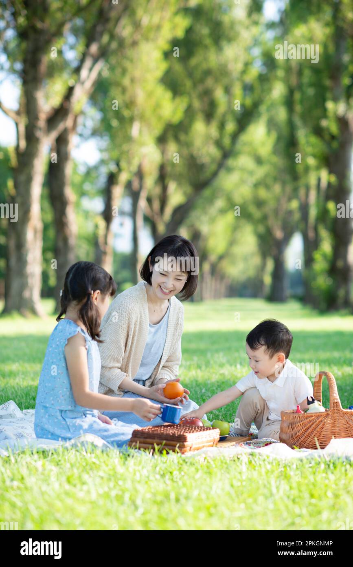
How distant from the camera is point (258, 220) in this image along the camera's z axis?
4259 cm

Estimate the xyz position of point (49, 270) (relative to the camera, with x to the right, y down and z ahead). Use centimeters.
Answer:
(-977, -99, 4859)

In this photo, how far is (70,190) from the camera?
65.0 ft

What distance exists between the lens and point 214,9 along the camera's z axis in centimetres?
2628

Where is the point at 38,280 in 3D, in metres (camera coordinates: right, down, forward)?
(-3.86, -0.10, 17.64)

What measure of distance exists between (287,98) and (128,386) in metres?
23.3

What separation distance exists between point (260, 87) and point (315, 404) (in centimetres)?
2523

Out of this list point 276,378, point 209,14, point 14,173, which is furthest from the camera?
point 209,14

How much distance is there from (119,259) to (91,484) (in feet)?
246

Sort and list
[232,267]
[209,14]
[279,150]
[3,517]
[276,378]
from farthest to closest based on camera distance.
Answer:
[232,267] > [279,150] > [209,14] > [276,378] > [3,517]

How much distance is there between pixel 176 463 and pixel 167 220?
28.5 m

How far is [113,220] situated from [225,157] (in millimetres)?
6742

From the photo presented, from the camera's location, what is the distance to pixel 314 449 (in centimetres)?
432

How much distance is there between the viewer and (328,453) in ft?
12.8

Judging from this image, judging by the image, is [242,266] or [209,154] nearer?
[209,154]

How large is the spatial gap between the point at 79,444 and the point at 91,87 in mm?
16441

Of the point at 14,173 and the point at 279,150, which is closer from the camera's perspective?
the point at 14,173

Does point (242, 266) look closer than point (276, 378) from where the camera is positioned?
No

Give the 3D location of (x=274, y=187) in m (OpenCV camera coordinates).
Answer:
(6.22, -6.10, 40.03)

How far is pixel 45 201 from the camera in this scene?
43.2 metres

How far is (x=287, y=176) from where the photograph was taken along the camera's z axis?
104 ft

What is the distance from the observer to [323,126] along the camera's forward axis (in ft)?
68.8

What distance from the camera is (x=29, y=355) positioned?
9734mm
